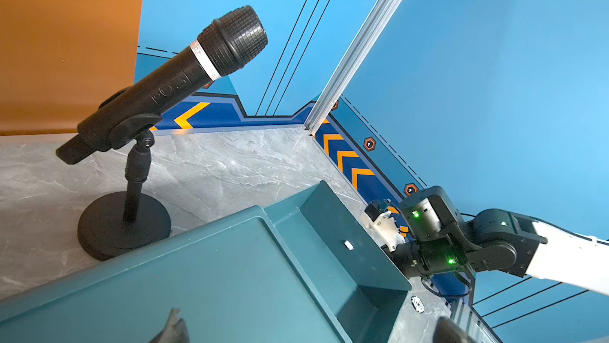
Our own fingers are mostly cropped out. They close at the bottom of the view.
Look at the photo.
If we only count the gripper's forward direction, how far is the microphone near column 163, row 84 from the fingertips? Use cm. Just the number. 19.3
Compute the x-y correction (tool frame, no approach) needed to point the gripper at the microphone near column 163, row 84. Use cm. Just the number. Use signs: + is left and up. (14.2, 6.3)
